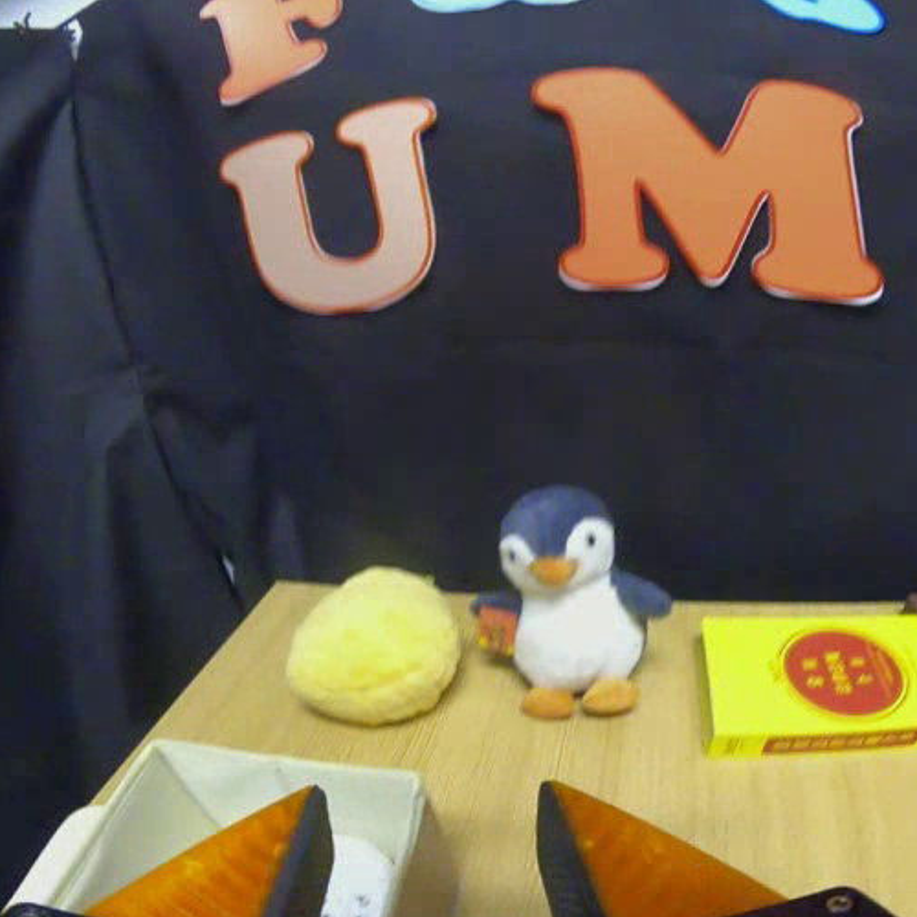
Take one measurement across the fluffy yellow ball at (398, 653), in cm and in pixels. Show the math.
True size ≈ 14.6 cm
Opposite edges: (302, 622), (454, 672)
Size in the image = √((454 − 302)² + (672 − 622)²) = 160 px
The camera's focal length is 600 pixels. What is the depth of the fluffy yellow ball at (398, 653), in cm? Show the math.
Depth = focal length × true size / size in the image = 600 × 14.6 / 160 = 54.8 cm
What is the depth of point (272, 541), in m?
1.06
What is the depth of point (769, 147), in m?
0.39
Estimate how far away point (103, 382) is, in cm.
86.9
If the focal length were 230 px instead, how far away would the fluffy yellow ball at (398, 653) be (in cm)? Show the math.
Depth = focal length × true size / size in the image = 230 × 14.6 / 160 = 21.0 cm
